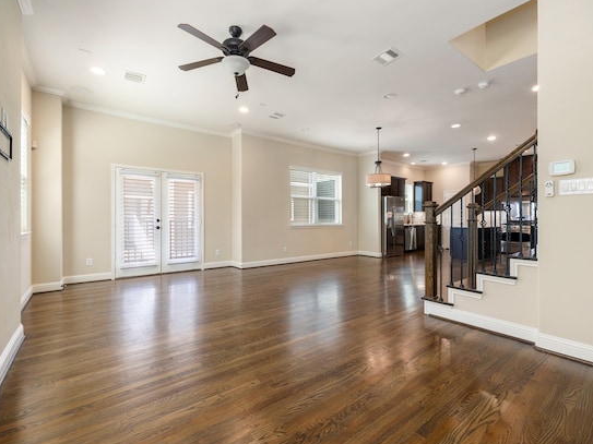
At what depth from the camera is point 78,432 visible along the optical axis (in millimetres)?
1570

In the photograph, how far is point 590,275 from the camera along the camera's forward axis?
2176mm

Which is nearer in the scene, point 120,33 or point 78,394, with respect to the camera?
point 78,394

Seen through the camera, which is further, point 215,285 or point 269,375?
point 215,285

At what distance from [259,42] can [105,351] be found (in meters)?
3.02

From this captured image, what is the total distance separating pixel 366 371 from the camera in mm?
2131

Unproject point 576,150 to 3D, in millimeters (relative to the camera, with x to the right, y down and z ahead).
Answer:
(2163, -558, 2237)

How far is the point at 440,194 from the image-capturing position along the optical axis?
34.4ft

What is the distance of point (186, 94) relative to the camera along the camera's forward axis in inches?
179

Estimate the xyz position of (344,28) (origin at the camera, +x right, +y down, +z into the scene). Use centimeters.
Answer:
(48, -192, 292)

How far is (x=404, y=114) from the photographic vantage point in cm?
526

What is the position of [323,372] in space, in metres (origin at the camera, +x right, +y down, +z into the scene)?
(0.20, 1.08, 2.13)

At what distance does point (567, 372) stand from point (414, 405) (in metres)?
1.29

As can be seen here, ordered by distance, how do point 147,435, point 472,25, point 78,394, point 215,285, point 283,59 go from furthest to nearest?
1. point 215,285
2. point 283,59
3. point 472,25
4. point 78,394
5. point 147,435

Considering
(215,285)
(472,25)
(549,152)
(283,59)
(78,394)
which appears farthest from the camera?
(215,285)

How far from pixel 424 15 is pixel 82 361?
13.6ft

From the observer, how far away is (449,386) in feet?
6.28

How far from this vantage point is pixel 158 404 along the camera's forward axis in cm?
180

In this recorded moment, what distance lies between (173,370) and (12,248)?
1.66 meters

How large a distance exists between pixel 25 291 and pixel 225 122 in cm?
407

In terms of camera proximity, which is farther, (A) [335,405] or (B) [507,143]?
(B) [507,143]

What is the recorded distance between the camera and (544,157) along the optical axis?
7.86 ft

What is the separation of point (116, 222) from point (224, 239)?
6.84 ft
